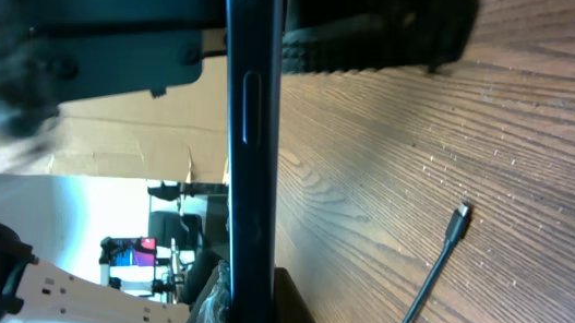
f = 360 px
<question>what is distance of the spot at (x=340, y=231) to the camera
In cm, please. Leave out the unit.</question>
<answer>39</answer>
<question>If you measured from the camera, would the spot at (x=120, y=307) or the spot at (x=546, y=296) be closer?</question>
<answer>spot at (x=546, y=296)</answer>
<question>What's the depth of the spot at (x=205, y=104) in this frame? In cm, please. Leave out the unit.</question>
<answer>92</answer>
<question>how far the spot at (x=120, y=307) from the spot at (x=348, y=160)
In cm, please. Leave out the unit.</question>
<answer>28</answer>
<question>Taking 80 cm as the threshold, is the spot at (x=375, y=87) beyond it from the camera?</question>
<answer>nope</answer>
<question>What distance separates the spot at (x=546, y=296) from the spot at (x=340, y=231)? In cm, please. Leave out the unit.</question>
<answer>21</answer>
